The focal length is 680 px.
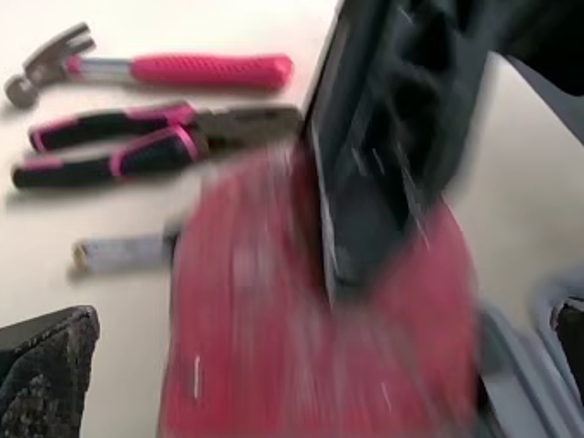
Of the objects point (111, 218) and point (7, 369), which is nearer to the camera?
point (7, 369)

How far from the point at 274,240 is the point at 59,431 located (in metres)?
0.05

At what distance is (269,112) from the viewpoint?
0.35 m

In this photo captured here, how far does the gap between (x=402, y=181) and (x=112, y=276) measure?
0.21 metres

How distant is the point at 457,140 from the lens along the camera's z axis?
11.1 cm

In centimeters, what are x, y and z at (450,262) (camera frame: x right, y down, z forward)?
(2.7, 0.8, 11.7)

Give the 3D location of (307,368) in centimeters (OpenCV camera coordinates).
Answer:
(0.3, 2.6, 11.7)

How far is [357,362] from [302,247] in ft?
0.07

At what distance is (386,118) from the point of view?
0.11m

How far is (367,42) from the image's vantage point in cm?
11.6

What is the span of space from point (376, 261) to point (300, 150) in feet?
0.08

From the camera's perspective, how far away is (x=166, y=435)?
11.7cm

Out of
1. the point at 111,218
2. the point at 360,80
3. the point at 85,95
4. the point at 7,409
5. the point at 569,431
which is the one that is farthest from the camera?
the point at 85,95

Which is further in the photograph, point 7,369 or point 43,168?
point 43,168

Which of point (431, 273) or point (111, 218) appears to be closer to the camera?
point (431, 273)

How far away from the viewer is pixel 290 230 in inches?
4.65

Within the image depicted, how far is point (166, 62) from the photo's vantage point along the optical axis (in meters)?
0.39

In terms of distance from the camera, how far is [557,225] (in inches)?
10.83

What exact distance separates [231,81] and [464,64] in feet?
0.91

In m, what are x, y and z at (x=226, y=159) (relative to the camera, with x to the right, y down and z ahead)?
(-0.033, -0.030, 0.346)

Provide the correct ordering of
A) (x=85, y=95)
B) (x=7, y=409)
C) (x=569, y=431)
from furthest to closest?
(x=85, y=95)
(x=569, y=431)
(x=7, y=409)

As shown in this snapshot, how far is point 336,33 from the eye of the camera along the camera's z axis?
12.6cm
